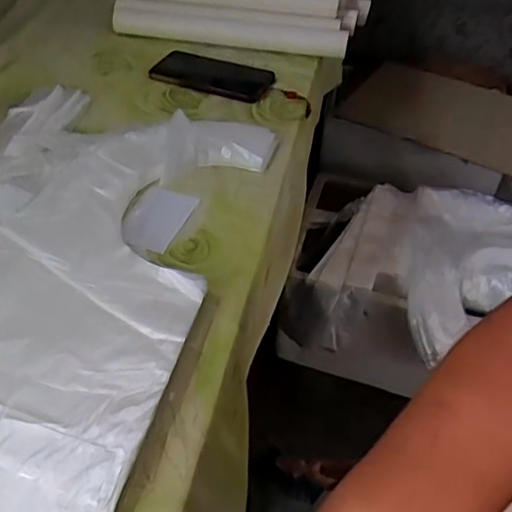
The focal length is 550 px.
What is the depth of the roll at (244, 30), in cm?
83.6
